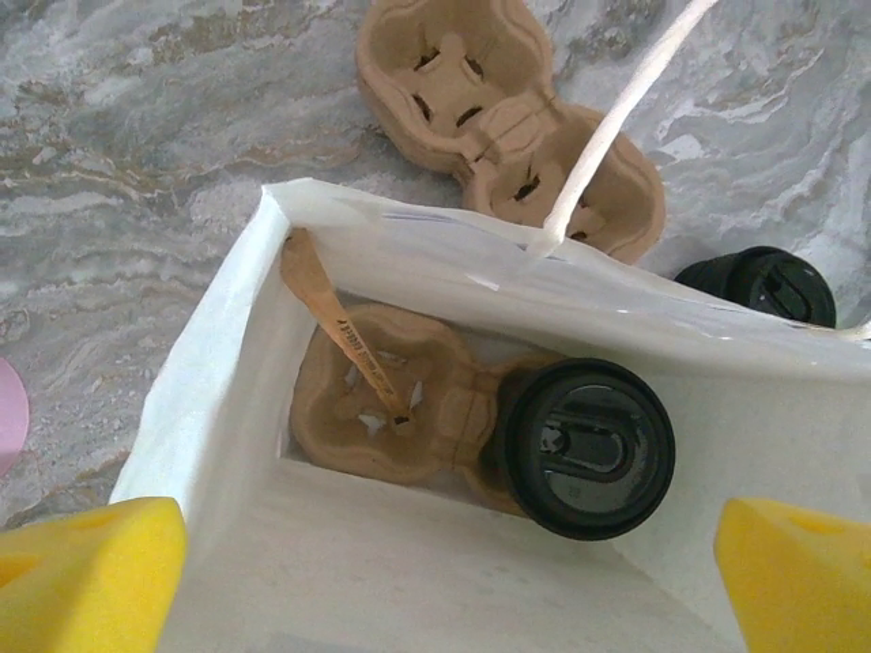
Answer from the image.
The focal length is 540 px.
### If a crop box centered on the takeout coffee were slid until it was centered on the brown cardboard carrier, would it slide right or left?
left

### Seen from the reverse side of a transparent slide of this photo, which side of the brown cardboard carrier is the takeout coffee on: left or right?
left

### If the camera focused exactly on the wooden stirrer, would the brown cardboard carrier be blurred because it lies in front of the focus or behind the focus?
behind the focus

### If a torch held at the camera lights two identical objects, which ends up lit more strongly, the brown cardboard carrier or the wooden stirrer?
the wooden stirrer

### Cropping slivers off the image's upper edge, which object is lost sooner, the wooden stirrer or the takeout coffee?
the wooden stirrer

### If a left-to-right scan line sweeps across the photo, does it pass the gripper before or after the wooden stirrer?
after

